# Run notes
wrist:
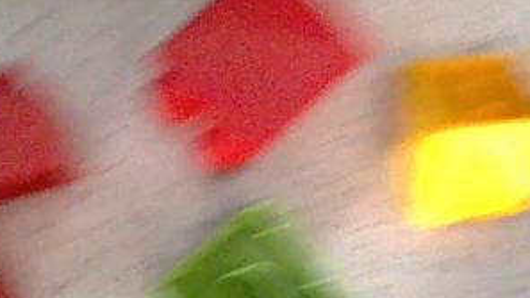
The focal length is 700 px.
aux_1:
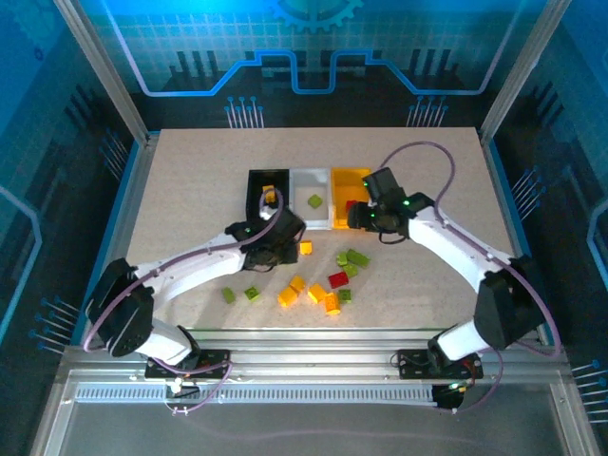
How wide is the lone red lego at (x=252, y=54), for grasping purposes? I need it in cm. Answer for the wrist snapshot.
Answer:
4.0cm
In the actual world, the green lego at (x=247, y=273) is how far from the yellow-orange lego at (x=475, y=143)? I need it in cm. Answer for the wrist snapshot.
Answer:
6.1cm
